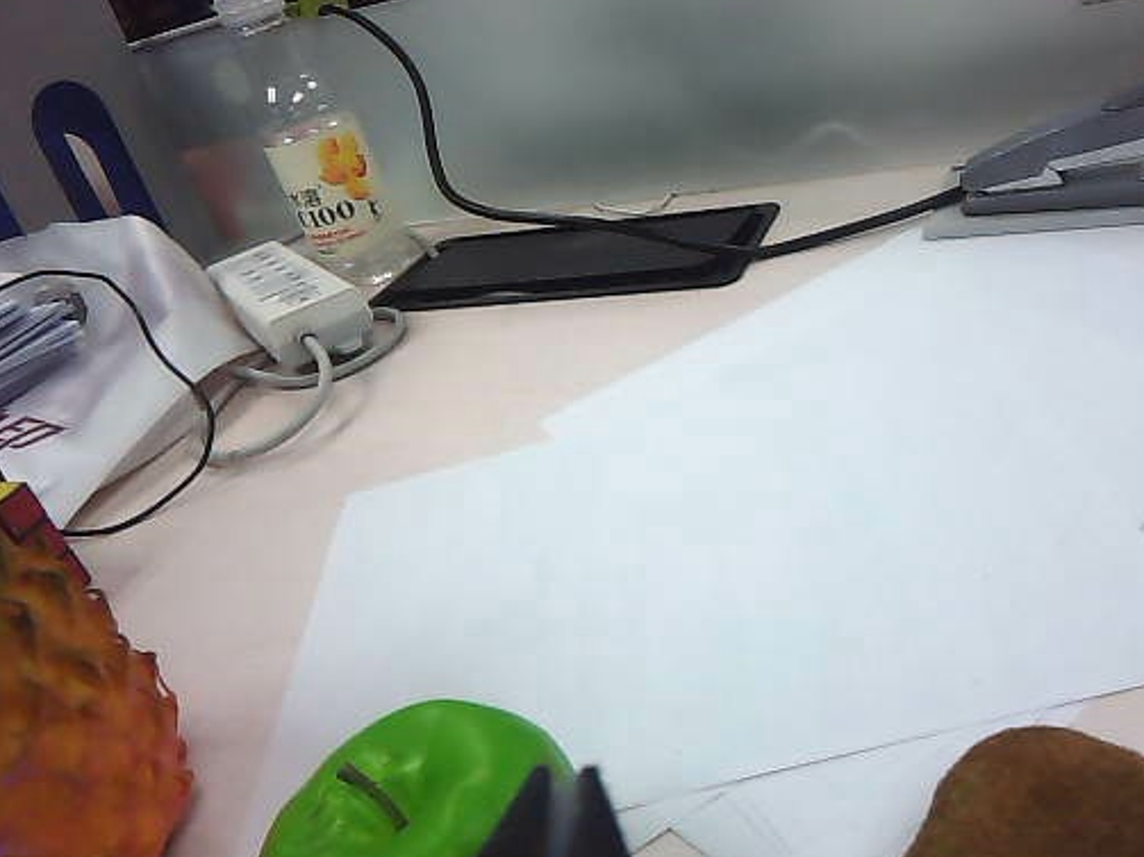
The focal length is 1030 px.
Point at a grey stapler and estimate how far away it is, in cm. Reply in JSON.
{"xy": [1117, 153], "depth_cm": 52.2}
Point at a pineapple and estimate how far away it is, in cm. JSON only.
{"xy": [51, 751], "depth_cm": 27.6}
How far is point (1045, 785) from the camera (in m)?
0.21
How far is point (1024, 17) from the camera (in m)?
0.59
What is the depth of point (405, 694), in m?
0.36
